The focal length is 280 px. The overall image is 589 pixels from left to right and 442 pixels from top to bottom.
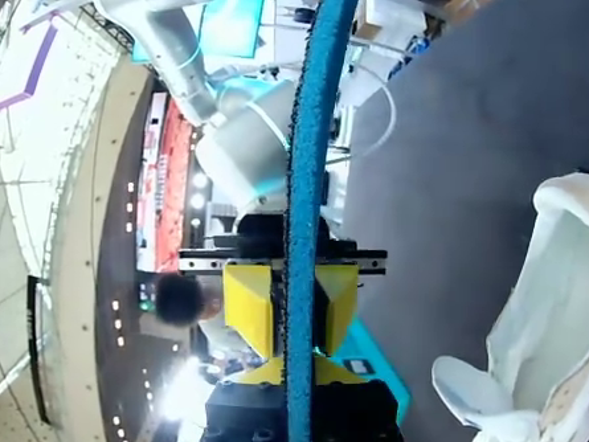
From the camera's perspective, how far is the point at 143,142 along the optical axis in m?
5.79

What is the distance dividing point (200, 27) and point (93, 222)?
5420mm

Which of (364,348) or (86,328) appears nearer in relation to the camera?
(364,348)

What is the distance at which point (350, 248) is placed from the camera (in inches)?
7.29

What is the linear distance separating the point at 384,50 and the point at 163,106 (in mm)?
5511

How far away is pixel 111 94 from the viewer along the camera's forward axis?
185.75 inches

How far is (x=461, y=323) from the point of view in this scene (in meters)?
0.31

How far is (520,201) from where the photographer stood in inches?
9.22

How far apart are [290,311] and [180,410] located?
300.39 inches

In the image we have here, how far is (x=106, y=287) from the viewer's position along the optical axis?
5.12m

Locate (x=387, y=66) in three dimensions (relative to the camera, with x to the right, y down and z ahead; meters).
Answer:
(0.915, -1.587, 2.428)

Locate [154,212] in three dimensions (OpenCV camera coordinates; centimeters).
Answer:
(-331.0, -26.0, 604.5)

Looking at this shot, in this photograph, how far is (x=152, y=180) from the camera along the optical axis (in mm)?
5916

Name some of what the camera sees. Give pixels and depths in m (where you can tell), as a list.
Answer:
- shoe [556, 332]
- insole [309, 122]: 0.055 m

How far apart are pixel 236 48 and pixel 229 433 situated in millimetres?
1455

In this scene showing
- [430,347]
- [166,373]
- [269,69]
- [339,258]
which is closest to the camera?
[339,258]

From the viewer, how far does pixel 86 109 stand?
13.896 feet

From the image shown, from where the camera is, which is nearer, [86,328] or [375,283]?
[375,283]
